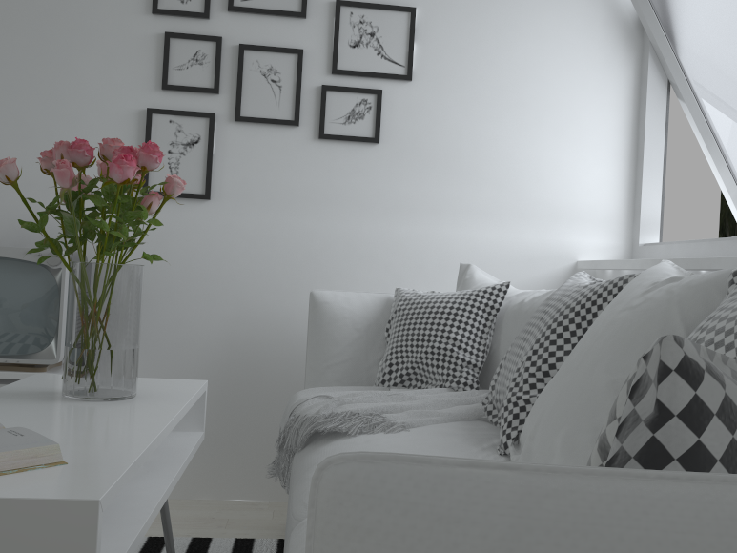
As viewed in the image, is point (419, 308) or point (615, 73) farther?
point (615, 73)

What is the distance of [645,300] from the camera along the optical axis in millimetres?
1538

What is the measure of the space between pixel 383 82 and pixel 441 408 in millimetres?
1358

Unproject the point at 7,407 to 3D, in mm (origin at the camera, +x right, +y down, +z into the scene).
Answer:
(-746, 271, 1800)

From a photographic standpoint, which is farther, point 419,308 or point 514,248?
point 514,248

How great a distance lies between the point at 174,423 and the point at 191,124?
1491 millimetres

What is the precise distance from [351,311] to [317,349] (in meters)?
0.16

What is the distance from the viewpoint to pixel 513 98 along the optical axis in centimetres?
309

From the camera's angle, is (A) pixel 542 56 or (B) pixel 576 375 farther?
(A) pixel 542 56

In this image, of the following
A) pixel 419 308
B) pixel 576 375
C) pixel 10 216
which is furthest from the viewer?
pixel 10 216

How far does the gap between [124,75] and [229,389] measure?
1.16 metres

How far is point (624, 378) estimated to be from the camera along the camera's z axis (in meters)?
1.42

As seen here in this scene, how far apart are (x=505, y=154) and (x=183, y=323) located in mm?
1311

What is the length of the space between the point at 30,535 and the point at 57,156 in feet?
3.34

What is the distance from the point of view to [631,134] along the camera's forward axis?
3.12m

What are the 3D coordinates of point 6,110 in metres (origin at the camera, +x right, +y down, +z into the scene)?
(-1.24, -0.57, 2.97)

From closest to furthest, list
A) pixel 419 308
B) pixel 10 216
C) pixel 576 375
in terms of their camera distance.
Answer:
pixel 576 375 → pixel 419 308 → pixel 10 216

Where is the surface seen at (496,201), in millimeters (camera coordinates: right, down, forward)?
(471, -276, 3093)

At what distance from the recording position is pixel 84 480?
125 centimetres

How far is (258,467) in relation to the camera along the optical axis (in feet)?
9.99

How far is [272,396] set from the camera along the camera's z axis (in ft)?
9.98

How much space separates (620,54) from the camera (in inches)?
123

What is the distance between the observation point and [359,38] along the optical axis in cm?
304
